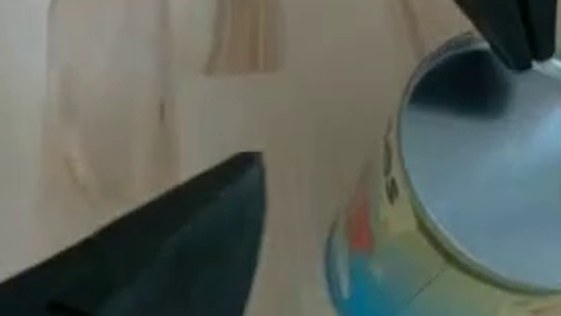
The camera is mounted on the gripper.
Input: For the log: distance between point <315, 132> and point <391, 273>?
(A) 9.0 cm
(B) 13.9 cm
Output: (A)
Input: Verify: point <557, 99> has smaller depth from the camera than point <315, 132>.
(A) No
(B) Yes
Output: (B)
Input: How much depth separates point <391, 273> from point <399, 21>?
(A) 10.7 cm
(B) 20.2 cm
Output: (A)
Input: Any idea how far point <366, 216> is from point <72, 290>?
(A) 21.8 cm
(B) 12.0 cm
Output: (B)
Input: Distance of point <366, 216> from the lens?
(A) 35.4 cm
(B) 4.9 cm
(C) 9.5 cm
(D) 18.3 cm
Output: (D)
